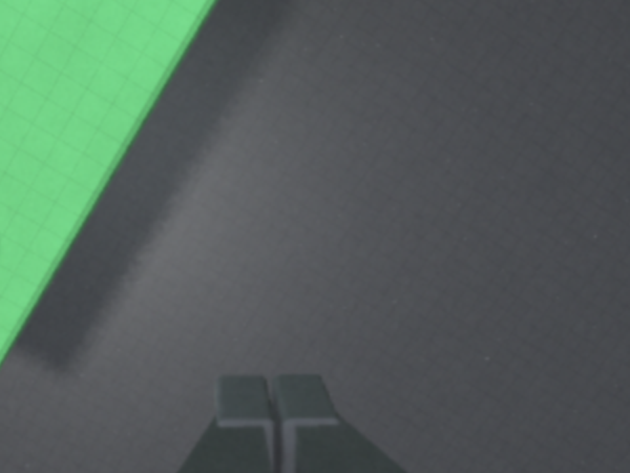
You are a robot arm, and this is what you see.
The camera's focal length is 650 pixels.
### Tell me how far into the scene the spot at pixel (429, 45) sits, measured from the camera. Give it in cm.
92.7cm

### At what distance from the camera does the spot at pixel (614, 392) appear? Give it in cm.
110.1cm

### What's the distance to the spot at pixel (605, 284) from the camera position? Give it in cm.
105.7cm

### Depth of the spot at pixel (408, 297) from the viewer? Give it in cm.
100.7cm

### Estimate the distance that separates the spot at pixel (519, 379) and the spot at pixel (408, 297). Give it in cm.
22.3cm

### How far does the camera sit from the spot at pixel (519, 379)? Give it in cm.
106.9cm

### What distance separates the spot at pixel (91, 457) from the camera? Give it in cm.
97.6cm

